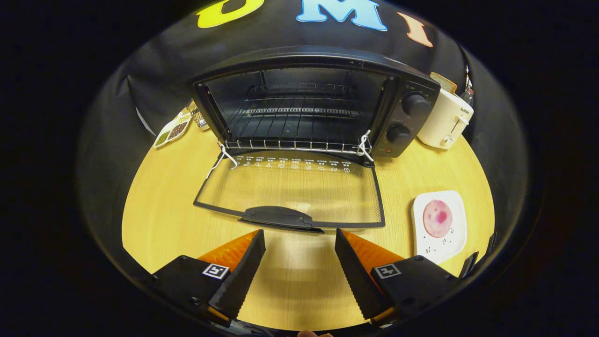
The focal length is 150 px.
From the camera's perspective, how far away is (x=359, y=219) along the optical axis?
18.4 centimetres

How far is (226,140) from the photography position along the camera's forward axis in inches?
8.63

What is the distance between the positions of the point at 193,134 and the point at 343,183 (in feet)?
1.291

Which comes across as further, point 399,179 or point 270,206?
point 399,179

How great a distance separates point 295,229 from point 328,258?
6.0 centimetres

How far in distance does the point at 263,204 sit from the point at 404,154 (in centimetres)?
29.6

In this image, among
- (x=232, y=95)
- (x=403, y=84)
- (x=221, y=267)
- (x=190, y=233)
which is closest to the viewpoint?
(x=221, y=267)

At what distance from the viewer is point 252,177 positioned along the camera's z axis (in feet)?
0.738

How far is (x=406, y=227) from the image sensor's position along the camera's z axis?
0.171m

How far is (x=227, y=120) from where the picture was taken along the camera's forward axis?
0.215 m

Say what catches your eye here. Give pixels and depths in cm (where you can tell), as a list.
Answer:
- table (154, 206)
- door handle (281, 217): 16.4 cm

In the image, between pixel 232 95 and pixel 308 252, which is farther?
pixel 232 95

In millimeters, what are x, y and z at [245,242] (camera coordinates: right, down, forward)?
(-51, 72, 112)

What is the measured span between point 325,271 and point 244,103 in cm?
35.8

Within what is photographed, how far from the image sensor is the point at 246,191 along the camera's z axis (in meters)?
0.208

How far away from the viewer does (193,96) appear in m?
0.139

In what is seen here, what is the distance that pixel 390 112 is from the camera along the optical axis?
158 millimetres

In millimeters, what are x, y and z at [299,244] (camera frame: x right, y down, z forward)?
(-5, 104, 164)
